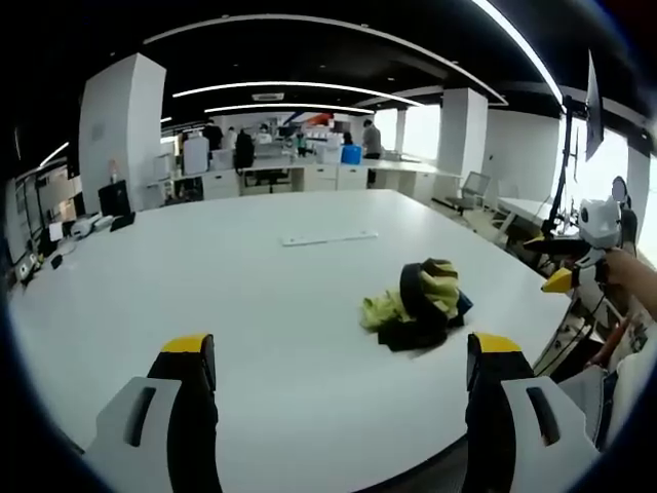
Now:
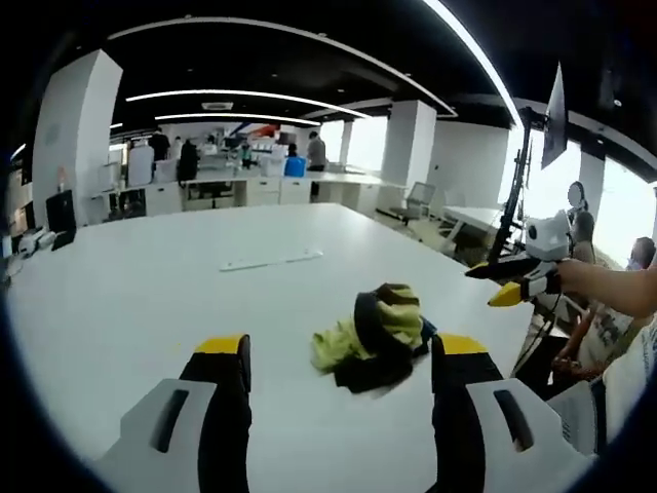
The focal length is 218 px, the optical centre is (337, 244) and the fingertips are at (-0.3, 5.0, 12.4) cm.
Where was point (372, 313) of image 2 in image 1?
[415, 283]
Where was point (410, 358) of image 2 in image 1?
[445, 327]
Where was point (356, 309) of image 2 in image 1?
[402, 278]
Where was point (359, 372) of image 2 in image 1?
[402, 337]
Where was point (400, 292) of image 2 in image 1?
[442, 266]
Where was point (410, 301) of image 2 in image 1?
[449, 274]
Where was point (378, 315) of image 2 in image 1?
[420, 285]
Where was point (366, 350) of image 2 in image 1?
[408, 314]
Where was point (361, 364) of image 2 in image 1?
[403, 326]
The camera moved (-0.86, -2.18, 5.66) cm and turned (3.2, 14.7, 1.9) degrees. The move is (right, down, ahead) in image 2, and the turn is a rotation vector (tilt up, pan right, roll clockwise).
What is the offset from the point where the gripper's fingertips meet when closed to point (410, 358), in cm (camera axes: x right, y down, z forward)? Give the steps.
Same point in image 1: (445, 327)
Lens distortion: too large to triangulate
Estimated depth ~ 29.0 cm
Right of the camera ~ 11.2 cm
Down from the camera ~ 17.7 cm
Offset = (right, down, depth) - fingertips = (11.2, 17.7, 29.0) - (-0.3, 5.0, 12.4) = (11.5, 12.7, 16.6) cm
Between the fingers? no
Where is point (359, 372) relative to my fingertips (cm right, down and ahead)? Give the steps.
Same point in image 1: (402, 337)
Lens distortion: too large to triangulate
Estimated depth ~ 27.3 cm
Right of the camera ~ 3.2 cm
Down from the camera ~ 18.3 cm
Offset = (right, down, depth) - fingertips = (3.2, 18.3, 27.3) - (-0.3, 5.0, 12.4) = (3.5, 13.3, 14.9) cm
Between the fingers? no
